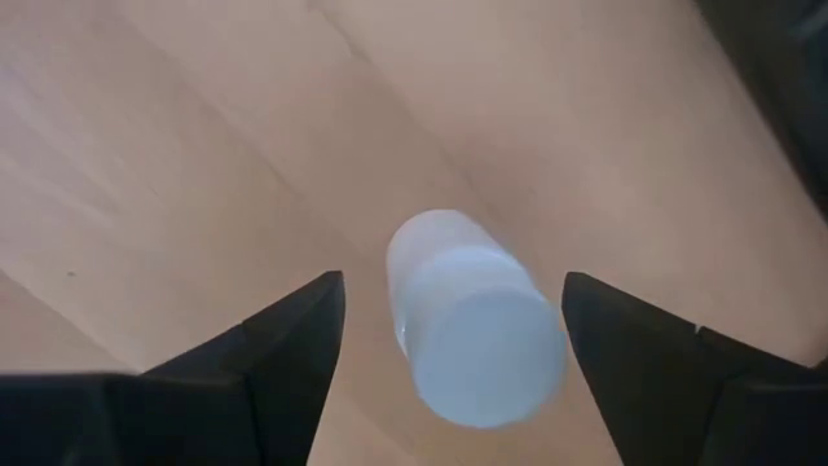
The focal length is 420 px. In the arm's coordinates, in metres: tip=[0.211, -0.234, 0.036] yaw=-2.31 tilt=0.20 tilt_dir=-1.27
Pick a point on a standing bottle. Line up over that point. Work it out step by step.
Standing bottle: at (472, 325)
Where the gripper would land: (455, 302)
Gap right in the image ≈ 0.000 m
Gap up in the image ≈ 0.001 m
Image right, in the arm's axes = (cos(yaw), sin(yaw)) = (cos(-2.31), sin(-2.31)) = (-0.674, -0.739)
Image up, in the arm's axes = (-sin(yaw), cos(yaw)) = (0.739, -0.674)
Move = gap right × image right + gap up × image up = 0.000 × (-0.674, -0.739) + 0.001 × (0.739, -0.674) = (0.001, -0.001) m
Target = tip + move = (0.211, -0.234) + (0.001, -0.001) = (0.212, -0.235) m
Length of the move = √(0.001² + (-0.001)²) = 0.001 m
Lined up before the move (within 0.02 m)? 0.001 < 0.02, so yes
